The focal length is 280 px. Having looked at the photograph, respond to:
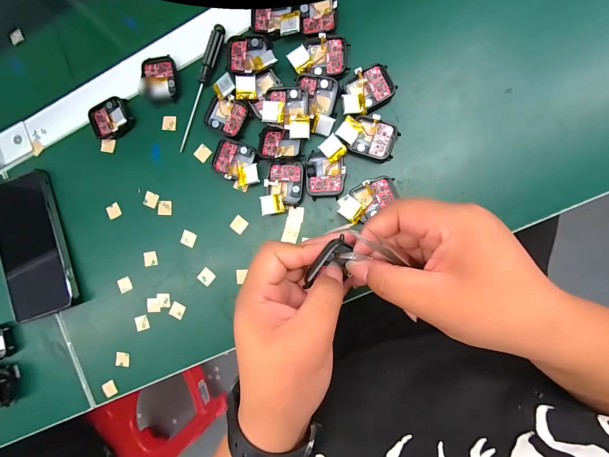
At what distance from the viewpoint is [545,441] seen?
175 millimetres

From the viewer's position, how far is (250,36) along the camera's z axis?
0.285m

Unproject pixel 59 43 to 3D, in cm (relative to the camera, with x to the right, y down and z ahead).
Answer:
(-50.6, -38.1, 58.1)

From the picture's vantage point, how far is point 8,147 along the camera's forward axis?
0.335 meters

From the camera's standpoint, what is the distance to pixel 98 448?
0.600m

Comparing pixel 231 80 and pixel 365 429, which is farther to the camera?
pixel 231 80

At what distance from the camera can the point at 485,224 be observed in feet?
0.523

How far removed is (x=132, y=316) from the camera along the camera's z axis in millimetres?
312

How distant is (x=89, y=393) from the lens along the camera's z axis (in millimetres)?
319

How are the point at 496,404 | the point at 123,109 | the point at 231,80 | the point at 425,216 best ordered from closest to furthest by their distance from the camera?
the point at 425,216, the point at 496,404, the point at 231,80, the point at 123,109

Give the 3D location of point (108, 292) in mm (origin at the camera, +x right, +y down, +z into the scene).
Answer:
(-221, 73, 319)

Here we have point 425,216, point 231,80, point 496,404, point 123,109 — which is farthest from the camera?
point 123,109

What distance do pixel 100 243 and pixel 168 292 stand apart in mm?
98

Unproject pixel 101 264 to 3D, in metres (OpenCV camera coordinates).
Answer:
(-0.231, 0.041, 0.320)

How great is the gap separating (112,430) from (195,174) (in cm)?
75.3

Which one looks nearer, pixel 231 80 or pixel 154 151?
pixel 231 80

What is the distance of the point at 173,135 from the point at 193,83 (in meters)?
0.059

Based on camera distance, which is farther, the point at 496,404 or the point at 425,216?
the point at 496,404

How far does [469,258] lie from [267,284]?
124mm

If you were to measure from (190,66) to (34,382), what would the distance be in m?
0.404

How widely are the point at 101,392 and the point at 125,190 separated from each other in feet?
0.752

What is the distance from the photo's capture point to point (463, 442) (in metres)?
0.190

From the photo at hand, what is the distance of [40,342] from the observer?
0.331 metres
